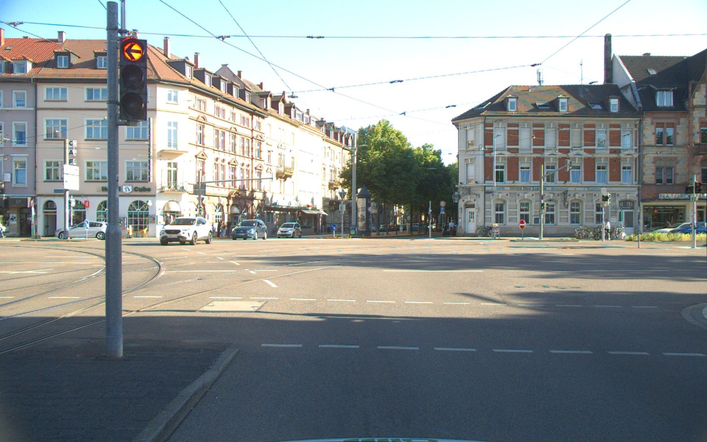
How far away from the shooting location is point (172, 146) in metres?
57.9

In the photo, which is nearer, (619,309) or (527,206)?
(619,309)

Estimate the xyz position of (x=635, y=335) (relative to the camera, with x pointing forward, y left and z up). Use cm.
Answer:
(807, -374, -153)

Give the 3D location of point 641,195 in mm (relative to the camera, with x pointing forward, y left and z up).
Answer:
(58131, -27551, 2034)

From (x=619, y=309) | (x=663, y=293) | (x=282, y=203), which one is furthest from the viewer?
(x=282, y=203)

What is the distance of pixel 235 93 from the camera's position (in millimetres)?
72103

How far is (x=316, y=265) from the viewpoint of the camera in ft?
59.5

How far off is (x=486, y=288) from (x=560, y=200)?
48279 mm

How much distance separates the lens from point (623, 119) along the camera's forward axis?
5821 cm

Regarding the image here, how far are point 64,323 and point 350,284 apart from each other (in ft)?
21.1

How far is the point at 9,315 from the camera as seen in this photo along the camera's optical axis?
8703 mm

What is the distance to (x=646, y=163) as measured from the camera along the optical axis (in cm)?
5823

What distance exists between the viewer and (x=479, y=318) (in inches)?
361

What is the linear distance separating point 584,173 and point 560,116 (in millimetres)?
5848

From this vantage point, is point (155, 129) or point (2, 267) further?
point (155, 129)

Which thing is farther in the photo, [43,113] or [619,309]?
[43,113]

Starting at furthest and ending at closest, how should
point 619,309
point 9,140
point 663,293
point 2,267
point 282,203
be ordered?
point 282,203 > point 9,140 > point 2,267 > point 663,293 > point 619,309

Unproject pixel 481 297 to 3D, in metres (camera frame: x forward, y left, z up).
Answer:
(11.59, -2.39, -1.48)

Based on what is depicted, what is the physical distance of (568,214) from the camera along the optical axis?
5794 centimetres

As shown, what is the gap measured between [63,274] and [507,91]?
54.0 metres

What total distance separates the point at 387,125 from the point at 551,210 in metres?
22.0

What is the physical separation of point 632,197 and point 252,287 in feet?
179

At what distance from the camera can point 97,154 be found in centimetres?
5703
